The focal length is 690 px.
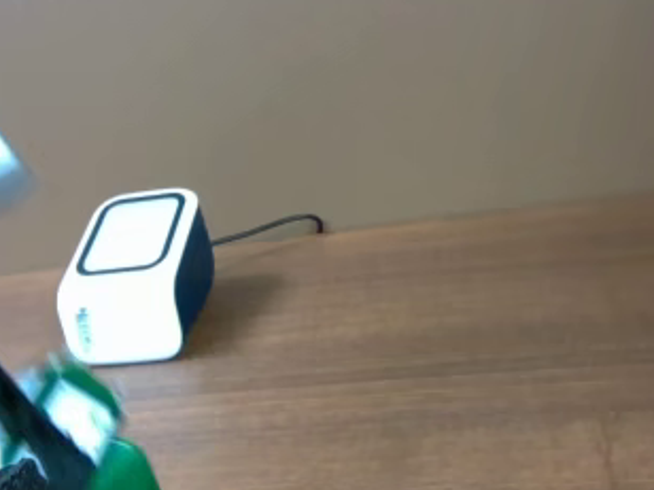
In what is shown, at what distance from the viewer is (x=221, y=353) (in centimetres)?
49.6

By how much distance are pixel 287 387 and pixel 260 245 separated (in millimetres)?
236

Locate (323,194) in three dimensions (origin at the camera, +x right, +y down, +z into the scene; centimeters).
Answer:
(-0.2, -4.7, 63.5)

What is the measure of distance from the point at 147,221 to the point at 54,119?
0.179 meters

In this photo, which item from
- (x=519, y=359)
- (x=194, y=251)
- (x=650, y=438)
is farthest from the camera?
(x=194, y=251)

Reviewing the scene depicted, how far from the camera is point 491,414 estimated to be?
1.233 feet

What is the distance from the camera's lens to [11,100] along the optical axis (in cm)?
63.6

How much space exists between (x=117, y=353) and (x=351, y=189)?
24.8 centimetres

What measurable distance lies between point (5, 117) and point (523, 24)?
464 millimetres

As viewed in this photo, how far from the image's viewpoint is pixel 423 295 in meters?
0.509

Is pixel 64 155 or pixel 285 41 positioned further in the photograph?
pixel 64 155

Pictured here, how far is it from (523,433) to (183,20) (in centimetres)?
42.9

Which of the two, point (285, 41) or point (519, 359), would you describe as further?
point (285, 41)

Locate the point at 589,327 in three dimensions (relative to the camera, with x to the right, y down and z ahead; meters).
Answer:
(0.168, 0.053, 0.429)

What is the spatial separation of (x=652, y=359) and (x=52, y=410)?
0.320 metres

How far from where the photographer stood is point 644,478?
1.021 ft

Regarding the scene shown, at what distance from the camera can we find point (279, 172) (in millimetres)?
632

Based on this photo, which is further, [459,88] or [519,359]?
[459,88]

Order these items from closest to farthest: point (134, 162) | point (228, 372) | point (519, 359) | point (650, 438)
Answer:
point (650, 438)
point (519, 359)
point (228, 372)
point (134, 162)

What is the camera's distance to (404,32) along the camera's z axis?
1.844ft

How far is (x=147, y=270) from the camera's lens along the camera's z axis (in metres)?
0.493

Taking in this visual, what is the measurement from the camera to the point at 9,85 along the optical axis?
630 mm

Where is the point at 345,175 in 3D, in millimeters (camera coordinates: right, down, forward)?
(17, -63, 624)
